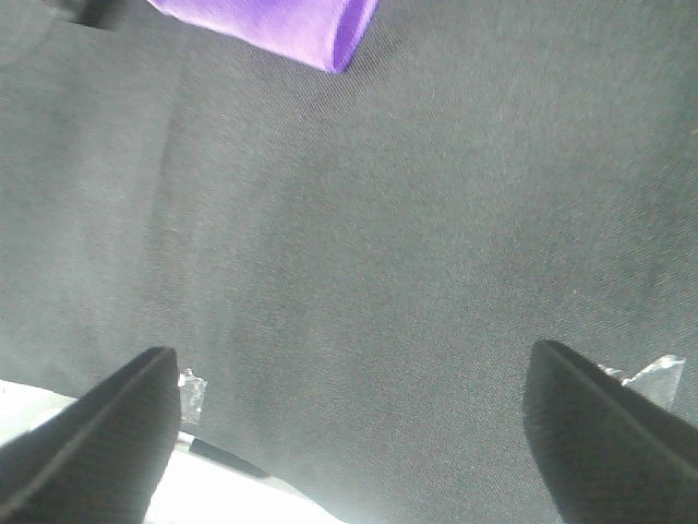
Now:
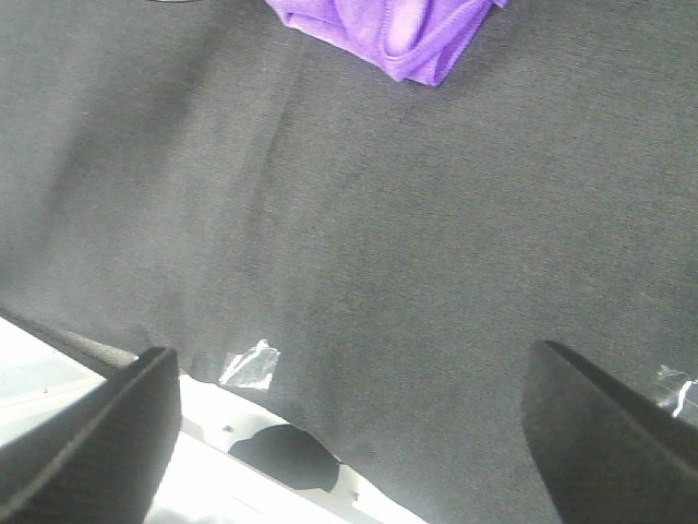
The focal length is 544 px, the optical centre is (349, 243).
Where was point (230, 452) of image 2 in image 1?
[193, 446]
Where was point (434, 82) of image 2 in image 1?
[336, 69]
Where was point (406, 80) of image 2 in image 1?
[305, 67]
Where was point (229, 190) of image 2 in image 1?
[126, 209]
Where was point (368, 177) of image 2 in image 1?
[276, 184]
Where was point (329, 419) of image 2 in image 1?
[267, 445]
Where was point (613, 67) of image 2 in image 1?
[531, 40]
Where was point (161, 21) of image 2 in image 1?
[19, 16]
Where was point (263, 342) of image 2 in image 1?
[187, 372]
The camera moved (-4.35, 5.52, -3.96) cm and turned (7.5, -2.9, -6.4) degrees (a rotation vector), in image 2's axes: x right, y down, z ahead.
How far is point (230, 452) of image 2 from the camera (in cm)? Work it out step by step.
In image 1: (193, 446)
Lens distortion: small
With the camera's turn undone = (193, 446) rotated by (-7.5, 2.9, 6.4) degrees = (188, 509)
Parallax in y = 509 - 452 = 57 px
Pixels from centre = 509 - 243 = 266 px
Depth = (focal length * move down - pixels from centre * move ahead) / parallax = (544 * 5.52 - 266 * (-3.96)) / 57 = (3002.88 - (-1053.36)) / 57 = 4056.24 / 57 = 71.2 cm
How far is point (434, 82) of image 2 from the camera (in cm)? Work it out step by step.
In image 1: (336, 69)
Lens distortion: small
With the camera's turn undone = (336, 69) rotated by (-7.5, 2.9, 6.4) degrees = (378, 146)
Parallax in y = 146 - 82 = 64 px
Pixels from centre = 146 - 243 = -97 px
Depth = (focal length * move down - pixels from centre * move ahead) / parallax = (544 * 5.52 - (-97) * (-3.96)) / 64 = (3002.88 - 384.12) / 64 = 2618.76 / 64 = 40.9 cm
